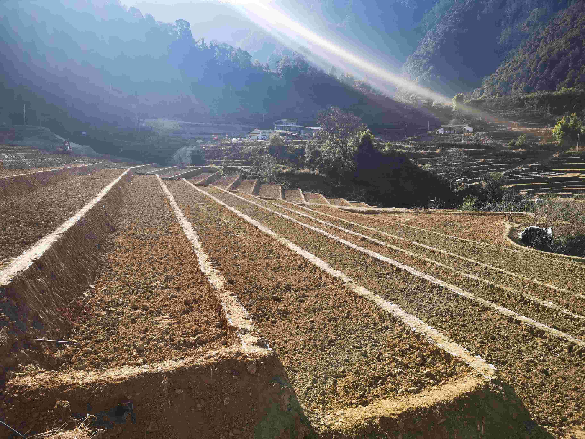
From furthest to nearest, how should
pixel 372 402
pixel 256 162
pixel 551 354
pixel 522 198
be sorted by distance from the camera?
pixel 256 162
pixel 522 198
pixel 551 354
pixel 372 402

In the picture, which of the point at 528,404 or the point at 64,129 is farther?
the point at 64,129

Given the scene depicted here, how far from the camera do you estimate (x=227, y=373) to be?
2684 mm

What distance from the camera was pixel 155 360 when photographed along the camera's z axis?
9.93 feet

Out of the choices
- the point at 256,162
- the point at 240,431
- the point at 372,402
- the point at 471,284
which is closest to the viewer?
the point at 240,431

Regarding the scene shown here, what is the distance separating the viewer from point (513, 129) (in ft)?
159

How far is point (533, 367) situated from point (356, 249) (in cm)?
414

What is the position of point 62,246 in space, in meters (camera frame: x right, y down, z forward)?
(-3.25, 0.38, 4.89)

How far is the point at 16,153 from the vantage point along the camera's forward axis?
67.0 feet

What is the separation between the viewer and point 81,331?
11.6 ft

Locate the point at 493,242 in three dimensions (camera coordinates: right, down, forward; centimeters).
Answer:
(607, 70, 1047)

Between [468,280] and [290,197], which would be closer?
[468,280]

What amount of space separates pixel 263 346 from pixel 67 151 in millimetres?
35310

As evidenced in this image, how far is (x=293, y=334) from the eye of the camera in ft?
13.6

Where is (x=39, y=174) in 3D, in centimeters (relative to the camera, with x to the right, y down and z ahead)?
(-827, -148, 1130)

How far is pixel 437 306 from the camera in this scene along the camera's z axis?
5.16 metres

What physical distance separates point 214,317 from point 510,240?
10.00 metres

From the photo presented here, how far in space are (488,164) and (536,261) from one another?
92.8ft

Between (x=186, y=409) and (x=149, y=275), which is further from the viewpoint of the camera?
(x=149, y=275)

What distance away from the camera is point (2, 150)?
74.2ft

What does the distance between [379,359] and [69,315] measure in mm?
3376

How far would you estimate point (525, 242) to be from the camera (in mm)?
11156

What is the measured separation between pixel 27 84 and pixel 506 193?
3049 inches
